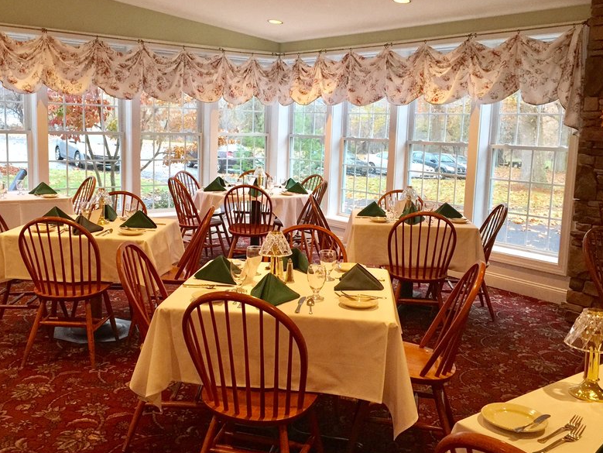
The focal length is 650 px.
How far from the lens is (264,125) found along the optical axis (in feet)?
27.0

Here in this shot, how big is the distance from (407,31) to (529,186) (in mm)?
2041

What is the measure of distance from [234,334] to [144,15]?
5361mm

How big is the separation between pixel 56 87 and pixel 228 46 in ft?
7.08

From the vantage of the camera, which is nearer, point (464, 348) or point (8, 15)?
point (464, 348)

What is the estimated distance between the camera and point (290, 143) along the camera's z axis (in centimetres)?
831

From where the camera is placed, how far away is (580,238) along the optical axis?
5.14m

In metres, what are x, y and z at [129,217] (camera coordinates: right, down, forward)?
(-1.22, -0.07, 4.55)

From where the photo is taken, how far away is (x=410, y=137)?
22.9 ft

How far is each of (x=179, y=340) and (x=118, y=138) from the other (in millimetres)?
5079

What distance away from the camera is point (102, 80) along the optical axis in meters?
6.60

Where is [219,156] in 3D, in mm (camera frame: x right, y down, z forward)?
(-1011, -867, 7902)

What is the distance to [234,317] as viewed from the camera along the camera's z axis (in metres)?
2.48

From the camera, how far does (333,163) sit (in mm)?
7660

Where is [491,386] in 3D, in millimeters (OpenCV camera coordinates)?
(1080, 913, 3731)

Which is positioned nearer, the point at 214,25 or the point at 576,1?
the point at 576,1

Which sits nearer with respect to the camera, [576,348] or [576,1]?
[576,348]

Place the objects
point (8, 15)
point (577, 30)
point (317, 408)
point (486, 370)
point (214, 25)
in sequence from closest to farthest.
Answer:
point (317, 408)
point (486, 370)
point (577, 30)
point (8, 15)
point (214, 25)

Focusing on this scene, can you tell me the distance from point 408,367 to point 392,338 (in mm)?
346

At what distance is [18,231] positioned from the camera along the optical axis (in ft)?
13.5

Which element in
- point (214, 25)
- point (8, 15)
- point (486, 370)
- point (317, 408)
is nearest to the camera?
point (317, 408)

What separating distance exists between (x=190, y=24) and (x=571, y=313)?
4955mm

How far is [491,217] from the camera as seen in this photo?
200 inches
